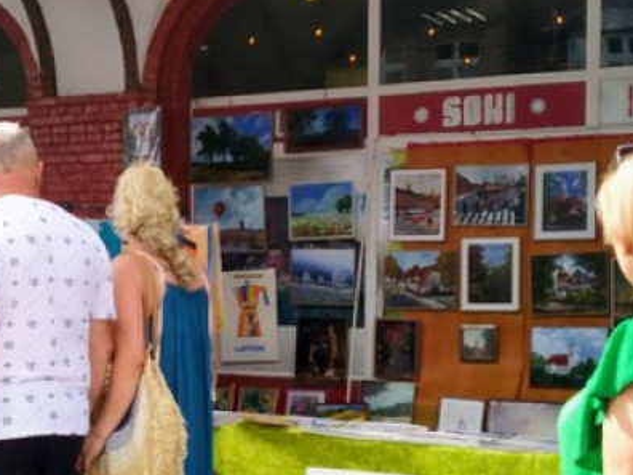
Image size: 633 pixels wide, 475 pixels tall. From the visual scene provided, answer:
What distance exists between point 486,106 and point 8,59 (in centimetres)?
448

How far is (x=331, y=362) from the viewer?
33.0 feet

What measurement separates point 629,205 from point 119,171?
859cm

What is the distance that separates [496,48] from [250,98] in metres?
2.09

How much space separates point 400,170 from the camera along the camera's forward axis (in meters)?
9.83

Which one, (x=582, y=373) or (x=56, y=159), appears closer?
(x=582, y=373)

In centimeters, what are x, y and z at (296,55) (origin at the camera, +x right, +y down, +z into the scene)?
(-17, -147, 1043)

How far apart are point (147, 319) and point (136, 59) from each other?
673cm

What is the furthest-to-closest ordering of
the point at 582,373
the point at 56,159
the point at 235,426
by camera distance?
the point at 56,159
the point at 582,373
the point at 235,426

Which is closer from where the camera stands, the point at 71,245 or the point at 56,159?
the point at 71,245

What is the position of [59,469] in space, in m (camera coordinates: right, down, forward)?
(-0.78, 0.71, 3.81)

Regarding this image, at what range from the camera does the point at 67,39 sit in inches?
431

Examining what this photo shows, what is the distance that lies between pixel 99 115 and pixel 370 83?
2343 mm

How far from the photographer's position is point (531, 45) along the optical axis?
31.4 feet

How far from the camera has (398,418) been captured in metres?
9.51

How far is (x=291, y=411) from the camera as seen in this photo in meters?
9.94

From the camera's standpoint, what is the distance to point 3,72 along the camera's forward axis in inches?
453

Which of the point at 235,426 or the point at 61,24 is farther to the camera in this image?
the point at 61,24

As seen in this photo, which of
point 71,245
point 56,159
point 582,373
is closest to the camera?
point 71,245

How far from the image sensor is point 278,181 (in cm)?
1041

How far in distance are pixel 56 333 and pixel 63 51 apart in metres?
7.57

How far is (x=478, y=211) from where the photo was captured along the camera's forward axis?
955cm

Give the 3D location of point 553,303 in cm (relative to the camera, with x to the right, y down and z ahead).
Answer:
(170, 48, 935)
